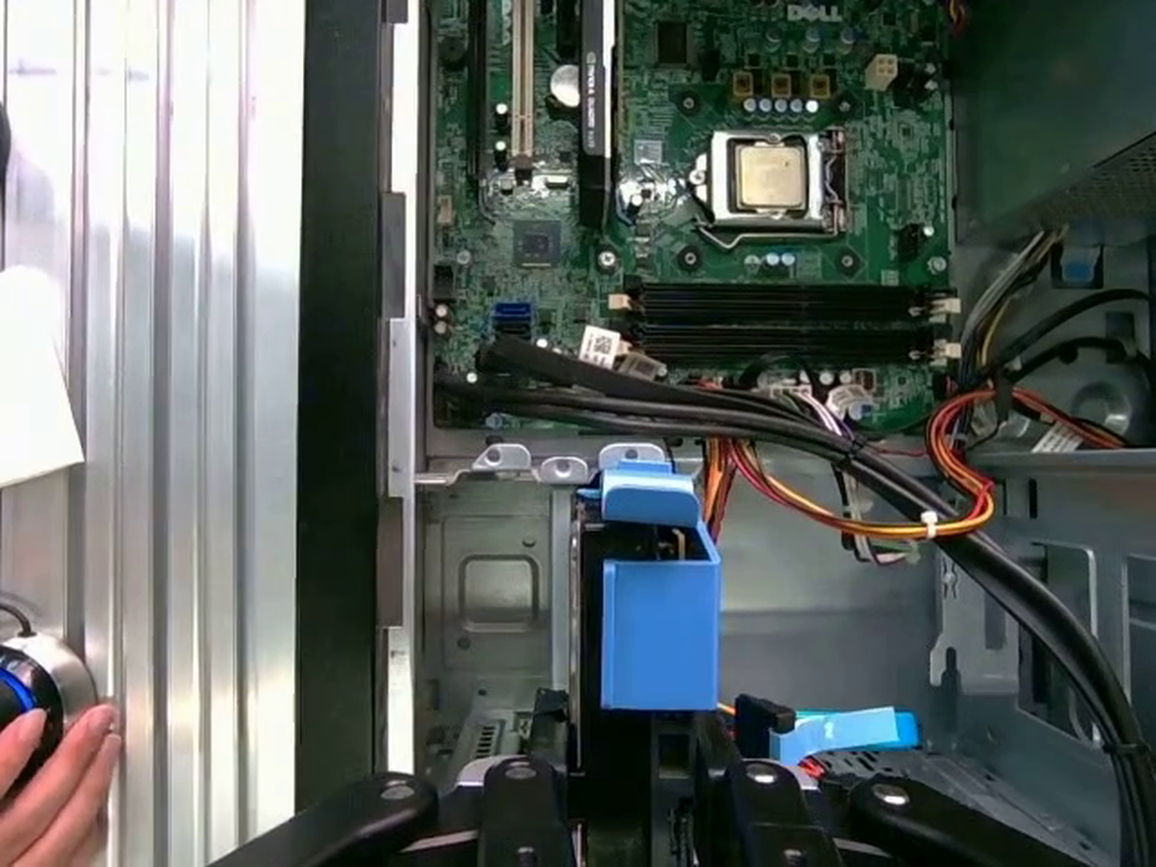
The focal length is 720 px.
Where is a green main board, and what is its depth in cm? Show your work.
Location: (896, 145)
Opposite edges: (436, 186), (947, 186)
Size in pixels = 947 - 436 = 511 px
Physical size ≈ 24.3 cm
Depth = focal length · physical size / size in pixels = 720 · 24.3 / 511 = 34.2 cm
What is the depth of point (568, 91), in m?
0.326
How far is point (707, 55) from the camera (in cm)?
33.3
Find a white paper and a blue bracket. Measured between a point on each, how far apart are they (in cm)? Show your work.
White paper: at (38, 428), depth ≈ 33.5 cm
Blue bracket: at (660, 604), depth ≈ 12.1 cm
Gap in the image plane ≈ 27.2 cm
Depth gap = 33.5 - 12.1 = 21.4 cm
Straight-line distance = √(gap in the image plane² + depth gap²) = √(27.2² + 21.4²) = 34.6 cm
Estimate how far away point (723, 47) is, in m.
0.337
